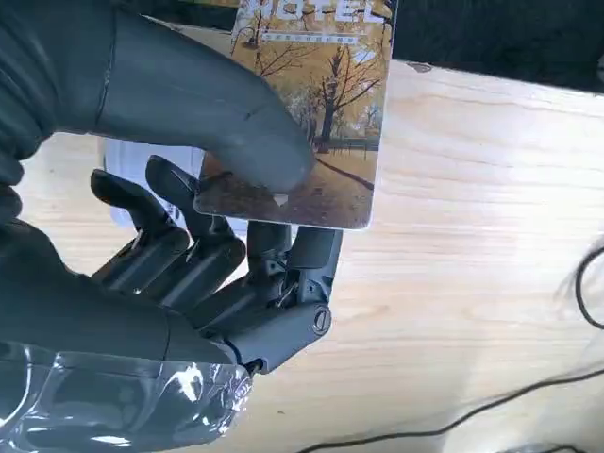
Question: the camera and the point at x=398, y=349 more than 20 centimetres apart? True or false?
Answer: True

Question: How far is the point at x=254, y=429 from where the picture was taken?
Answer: It's roughly 36.1 centimetres from the lens.

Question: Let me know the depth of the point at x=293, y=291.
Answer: The depth is 12.7 centimetres.

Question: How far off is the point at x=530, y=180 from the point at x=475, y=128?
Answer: Roughly 6.8 centimetres in a straight line.

